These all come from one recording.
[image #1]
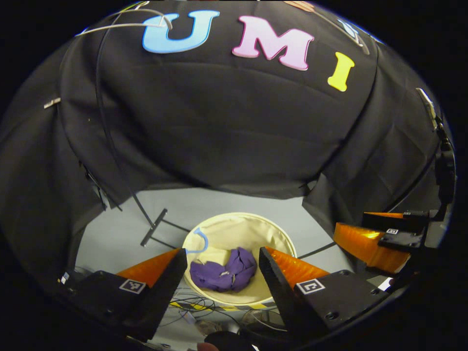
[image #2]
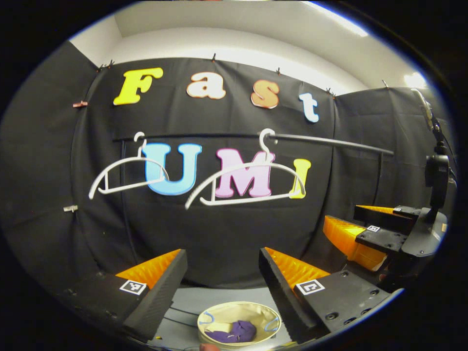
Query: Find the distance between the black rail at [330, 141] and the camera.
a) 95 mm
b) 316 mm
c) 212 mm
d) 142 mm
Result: b) 316 mm
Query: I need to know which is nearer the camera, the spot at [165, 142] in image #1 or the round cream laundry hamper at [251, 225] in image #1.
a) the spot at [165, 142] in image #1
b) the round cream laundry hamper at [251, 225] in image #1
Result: b) the round cream laundry hamper at [251, 225] in image #1
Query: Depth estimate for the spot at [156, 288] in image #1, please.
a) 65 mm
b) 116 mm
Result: a) 65 mm
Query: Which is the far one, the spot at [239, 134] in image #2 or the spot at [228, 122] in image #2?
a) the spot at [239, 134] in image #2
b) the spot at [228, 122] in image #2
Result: b) the spot at [228, 122] in image #2
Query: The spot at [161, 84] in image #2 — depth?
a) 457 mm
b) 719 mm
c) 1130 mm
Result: b) 719 mm
